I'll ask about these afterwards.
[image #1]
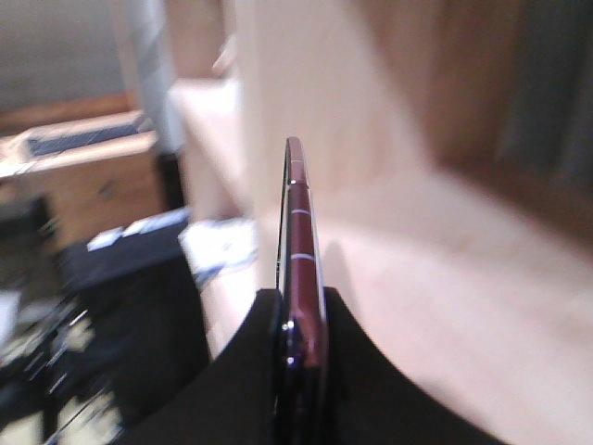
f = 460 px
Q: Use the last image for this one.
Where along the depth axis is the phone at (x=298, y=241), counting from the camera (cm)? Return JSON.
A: {"value_cm": 11.1}
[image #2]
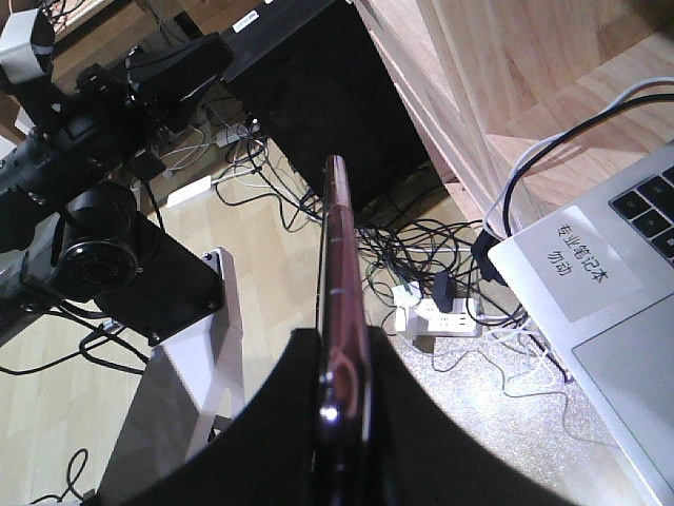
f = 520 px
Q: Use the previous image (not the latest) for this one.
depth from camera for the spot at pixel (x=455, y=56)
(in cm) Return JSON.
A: {"value_cm": 46.2}
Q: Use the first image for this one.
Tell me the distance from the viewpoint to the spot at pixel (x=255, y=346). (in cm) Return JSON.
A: {"value_cm": 8.5}
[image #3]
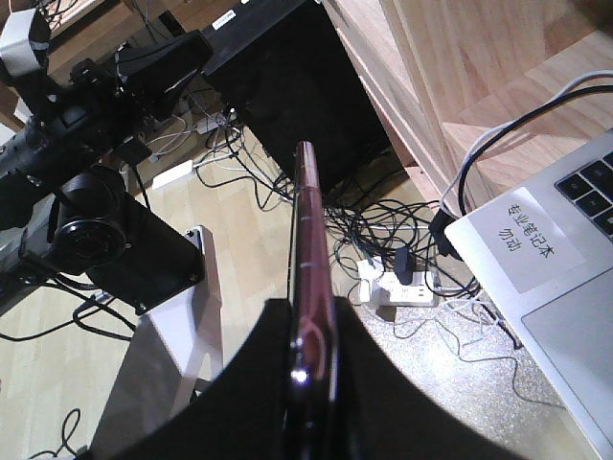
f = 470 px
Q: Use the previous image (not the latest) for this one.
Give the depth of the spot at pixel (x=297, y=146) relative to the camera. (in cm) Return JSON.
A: {"value_cm": 138.5}
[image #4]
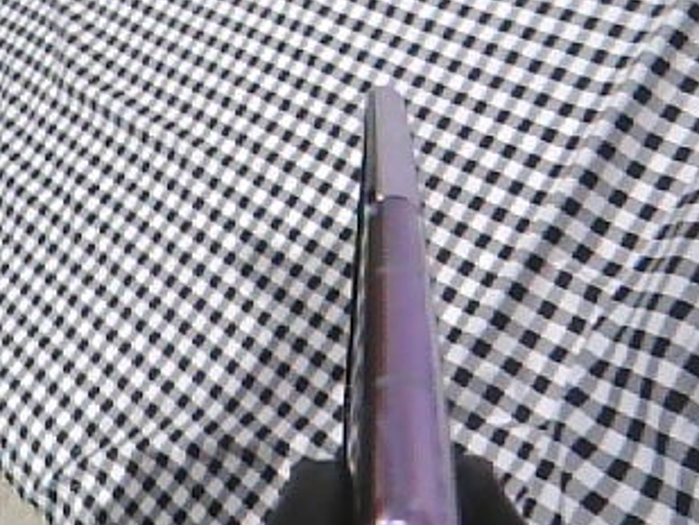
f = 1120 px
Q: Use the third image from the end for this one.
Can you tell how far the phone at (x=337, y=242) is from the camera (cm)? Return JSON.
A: {"value_cm": 9.0}
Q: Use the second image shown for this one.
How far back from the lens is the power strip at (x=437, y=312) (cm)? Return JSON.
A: {"value_cm": 127.7}
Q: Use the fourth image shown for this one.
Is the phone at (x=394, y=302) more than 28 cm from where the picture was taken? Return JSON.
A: {"value": false}
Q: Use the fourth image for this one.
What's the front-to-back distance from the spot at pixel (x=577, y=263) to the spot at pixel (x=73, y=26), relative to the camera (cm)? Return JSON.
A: {"value_cm": 41.2}
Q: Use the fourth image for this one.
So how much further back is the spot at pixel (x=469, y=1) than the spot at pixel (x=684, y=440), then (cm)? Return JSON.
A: {"value_cm": 30.1}
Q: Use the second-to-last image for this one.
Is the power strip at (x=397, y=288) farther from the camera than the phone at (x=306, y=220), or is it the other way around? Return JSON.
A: {"value": "power strip"}
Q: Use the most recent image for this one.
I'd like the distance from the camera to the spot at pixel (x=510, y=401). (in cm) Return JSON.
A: {"value_cm": 64.0}
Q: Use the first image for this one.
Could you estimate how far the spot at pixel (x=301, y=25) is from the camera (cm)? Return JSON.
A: {"value_cm": 38.2}
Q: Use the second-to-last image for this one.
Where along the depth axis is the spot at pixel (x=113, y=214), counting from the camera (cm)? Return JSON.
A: {"value_cm": 43.5}
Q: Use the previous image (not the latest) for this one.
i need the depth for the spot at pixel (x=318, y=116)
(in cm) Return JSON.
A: {"value_cm": 137.9}
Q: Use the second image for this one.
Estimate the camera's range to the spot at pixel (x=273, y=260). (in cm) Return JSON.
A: {"value_cm": 170.4}
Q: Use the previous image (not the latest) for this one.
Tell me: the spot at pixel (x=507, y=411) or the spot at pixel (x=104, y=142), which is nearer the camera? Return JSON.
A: {"value": "spot at pixel (x=104, y=142)"}
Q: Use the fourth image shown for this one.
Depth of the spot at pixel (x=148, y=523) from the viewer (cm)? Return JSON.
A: {"value_cm": 77.8}
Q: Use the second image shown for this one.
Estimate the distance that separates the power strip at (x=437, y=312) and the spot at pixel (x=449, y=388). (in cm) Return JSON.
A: {"value_cm": 18.5}
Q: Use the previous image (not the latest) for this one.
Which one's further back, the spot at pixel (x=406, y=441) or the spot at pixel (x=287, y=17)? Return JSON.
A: {"value": "spot at pixel (x=287, y=17)"}
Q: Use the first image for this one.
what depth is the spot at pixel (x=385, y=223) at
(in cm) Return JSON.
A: {"value_cm": 44.2}
